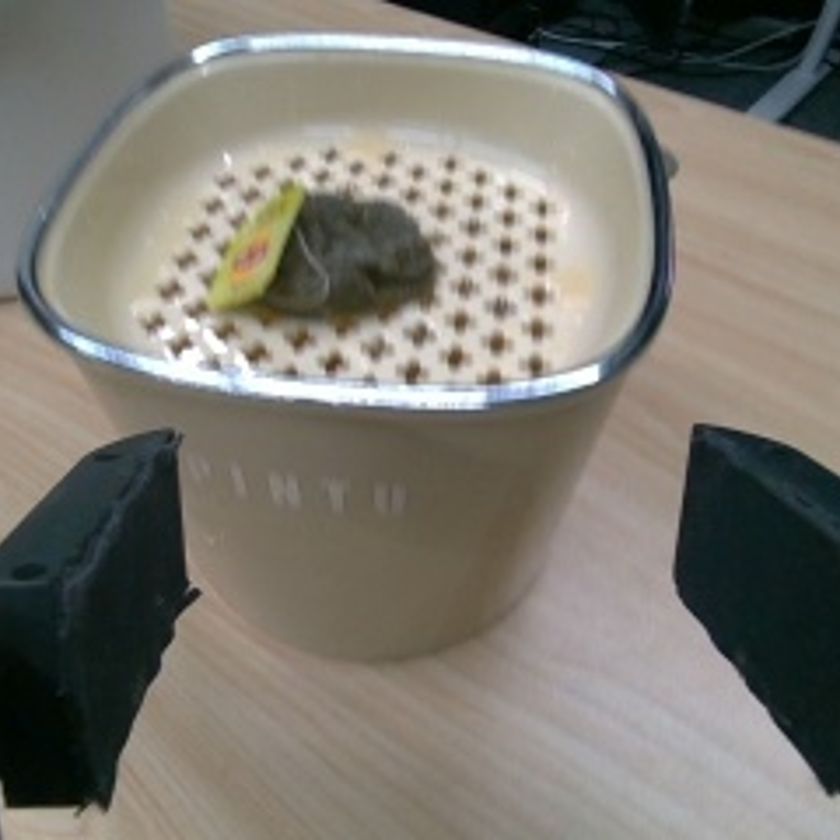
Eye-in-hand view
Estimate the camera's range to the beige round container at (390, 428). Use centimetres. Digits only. 14.5
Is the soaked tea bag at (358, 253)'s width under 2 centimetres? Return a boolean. false
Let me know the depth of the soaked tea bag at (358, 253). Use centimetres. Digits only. 18.4
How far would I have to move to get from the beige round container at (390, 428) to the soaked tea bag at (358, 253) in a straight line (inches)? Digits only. 2.3
